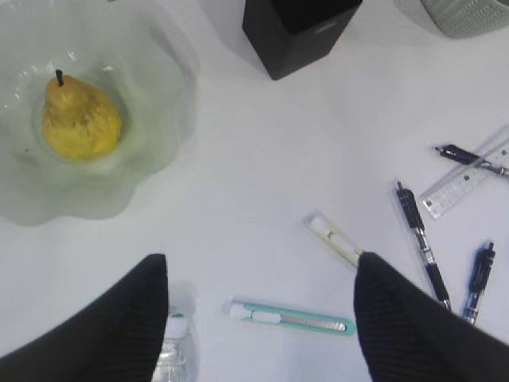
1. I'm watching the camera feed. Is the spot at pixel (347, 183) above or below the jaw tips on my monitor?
above
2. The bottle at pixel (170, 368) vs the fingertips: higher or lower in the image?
lower
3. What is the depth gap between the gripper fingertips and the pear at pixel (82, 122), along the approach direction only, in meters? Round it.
approximately 0.23 m
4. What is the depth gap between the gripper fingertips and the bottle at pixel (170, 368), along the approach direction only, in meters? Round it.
approximately 0.19 m
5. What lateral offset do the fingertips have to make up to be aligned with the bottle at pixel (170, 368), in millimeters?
85 mm to the left
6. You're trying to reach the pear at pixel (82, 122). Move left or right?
left
